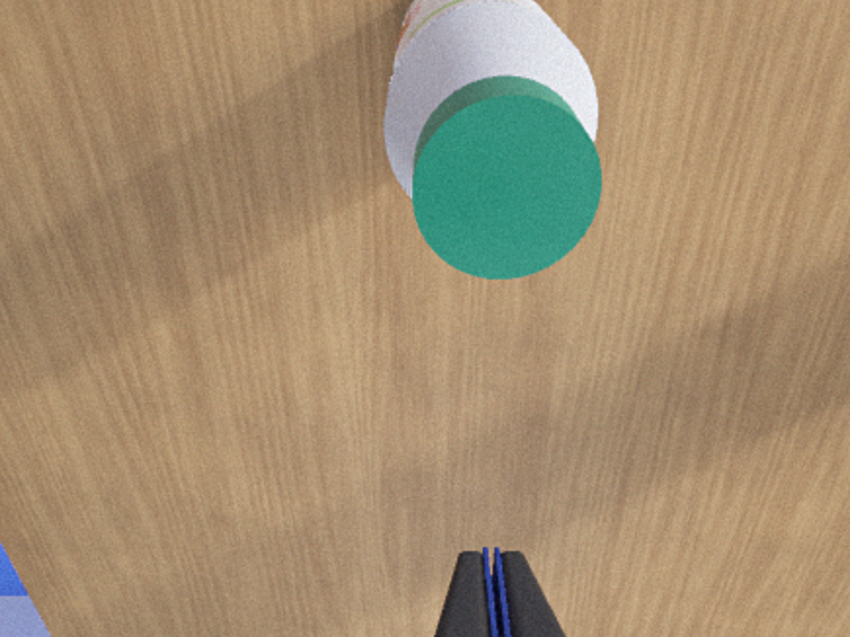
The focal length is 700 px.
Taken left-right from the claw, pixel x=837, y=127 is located twelve centimetres to the right.
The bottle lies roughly six centimetres from the fingertips.
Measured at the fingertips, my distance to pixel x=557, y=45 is nine centimetres.
